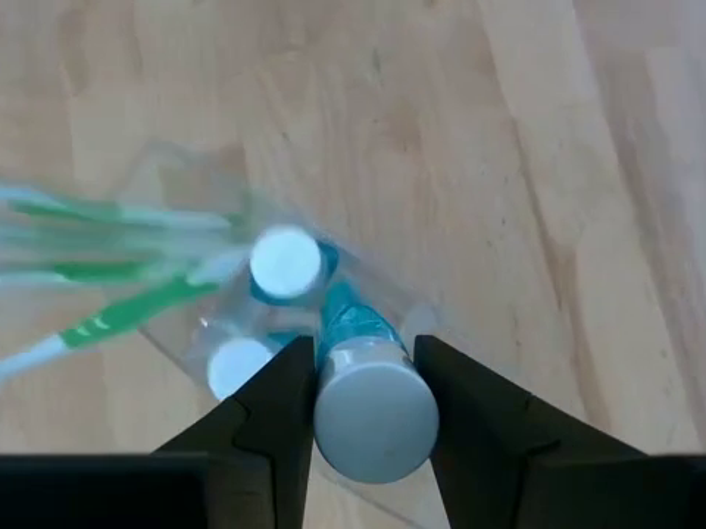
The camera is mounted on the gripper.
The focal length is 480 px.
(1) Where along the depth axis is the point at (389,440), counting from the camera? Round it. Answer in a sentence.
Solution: The point at (389,440) has a depth from the camera of 8cm.
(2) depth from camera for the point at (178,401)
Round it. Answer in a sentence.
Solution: The photo places the point at (178,401) at a depth of 24cm.
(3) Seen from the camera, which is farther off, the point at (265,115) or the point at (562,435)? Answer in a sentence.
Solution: Of the point at (265,115) and the point at (562,435), the camera is farther from the point at (265,115).
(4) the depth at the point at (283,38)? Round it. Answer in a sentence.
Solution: The camera sees the point at (283,38) at a depth of 26cm.
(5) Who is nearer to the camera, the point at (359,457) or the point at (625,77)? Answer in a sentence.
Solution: Looking at the point at (359,457) and the point at (625,77), the camera sits closer to the point at (359,457).
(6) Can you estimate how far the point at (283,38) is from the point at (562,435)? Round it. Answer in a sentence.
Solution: Measured point to point, the point at (562,435) and the point at (283,38) are 25cm apart.
